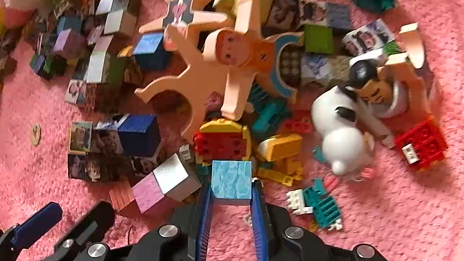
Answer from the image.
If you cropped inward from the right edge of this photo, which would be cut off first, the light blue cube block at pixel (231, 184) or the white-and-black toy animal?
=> the white-and-black toy animal
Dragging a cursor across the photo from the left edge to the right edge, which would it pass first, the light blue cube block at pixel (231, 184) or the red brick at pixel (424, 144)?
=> the light blue cube block
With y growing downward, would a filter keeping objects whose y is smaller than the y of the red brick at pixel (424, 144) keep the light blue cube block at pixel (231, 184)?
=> no
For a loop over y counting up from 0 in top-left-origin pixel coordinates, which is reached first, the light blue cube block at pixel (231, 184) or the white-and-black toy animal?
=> the white-and-black toy animal
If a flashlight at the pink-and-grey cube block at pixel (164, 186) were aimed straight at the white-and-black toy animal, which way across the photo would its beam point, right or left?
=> right
